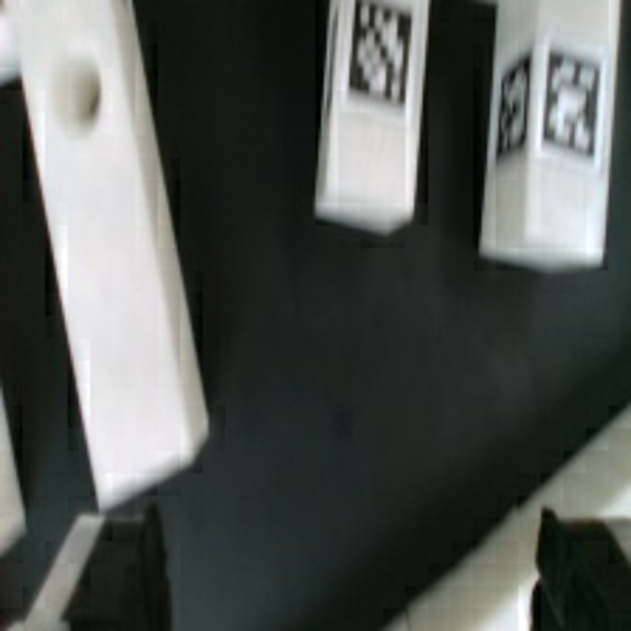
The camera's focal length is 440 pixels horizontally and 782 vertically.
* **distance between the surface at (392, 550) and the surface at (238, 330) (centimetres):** 8.0
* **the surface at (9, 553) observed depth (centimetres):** 16.7
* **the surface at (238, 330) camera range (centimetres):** 17.4
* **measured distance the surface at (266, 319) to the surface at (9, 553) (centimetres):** 10.8
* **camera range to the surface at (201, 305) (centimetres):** 17.3
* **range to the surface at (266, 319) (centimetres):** 17.5
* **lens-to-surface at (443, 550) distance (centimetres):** 18.2
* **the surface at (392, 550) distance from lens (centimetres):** 18.0
